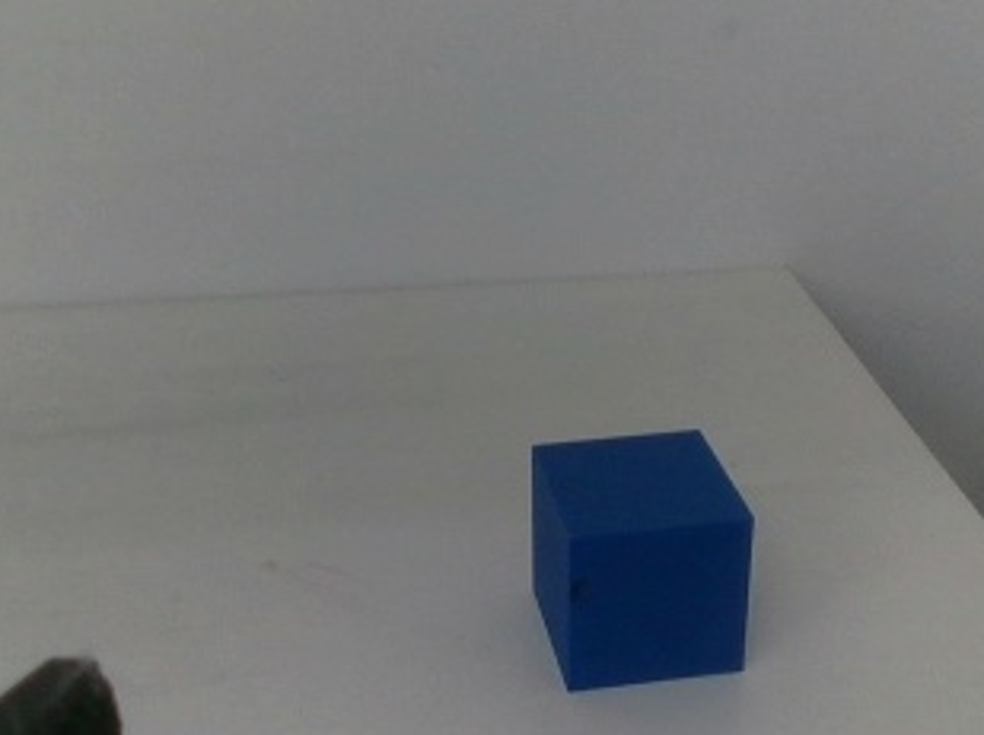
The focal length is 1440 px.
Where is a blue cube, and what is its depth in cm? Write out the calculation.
Position in the image: (641, 517)
Edge pixels: (632, 436), (655, 680)
Size in pixels = √((655 − 632)² + (680 − 436)²) = 245 px
Physical size ≈ 6.9 cm
Distance from the camera = focal length × physical size / size in pixels = 1440 × 6.9 / 245 = 40.6 cm
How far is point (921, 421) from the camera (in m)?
0.73
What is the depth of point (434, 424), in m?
0.54
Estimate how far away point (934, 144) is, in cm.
66.6
